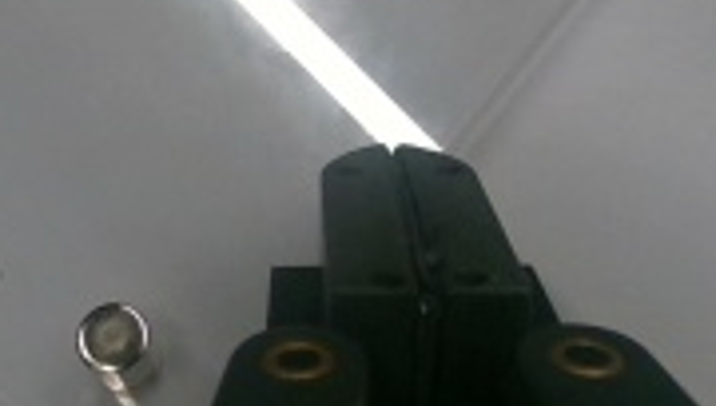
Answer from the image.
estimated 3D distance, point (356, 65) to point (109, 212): 49 millimetres.
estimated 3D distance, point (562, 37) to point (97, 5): 83 millimetres.
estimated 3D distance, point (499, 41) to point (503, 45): 1 millimetre.
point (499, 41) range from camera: 152 millimetres.
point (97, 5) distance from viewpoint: 154 millimetres.
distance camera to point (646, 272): 134 millimetres.
